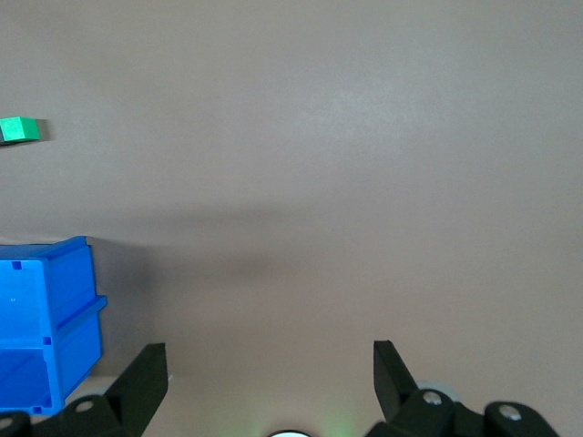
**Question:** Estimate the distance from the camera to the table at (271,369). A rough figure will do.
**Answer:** It's about 68 centimeters away.

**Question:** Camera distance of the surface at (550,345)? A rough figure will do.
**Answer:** Roughly 65 centimeters.

